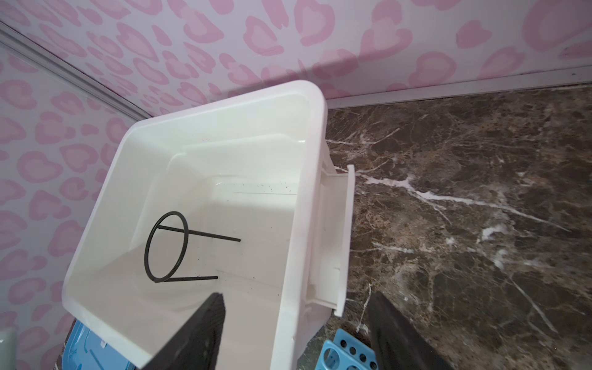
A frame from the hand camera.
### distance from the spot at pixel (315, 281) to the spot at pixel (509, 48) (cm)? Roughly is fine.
roughly 35 centimeters

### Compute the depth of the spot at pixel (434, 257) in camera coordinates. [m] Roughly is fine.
roughly 0.24 meters

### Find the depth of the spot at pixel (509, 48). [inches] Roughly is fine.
roughly 10 inches

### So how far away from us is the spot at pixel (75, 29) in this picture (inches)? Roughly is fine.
roughly 16 inches

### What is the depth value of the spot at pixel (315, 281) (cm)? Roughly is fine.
roughly 14 centimeters

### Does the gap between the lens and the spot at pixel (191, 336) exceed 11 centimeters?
no

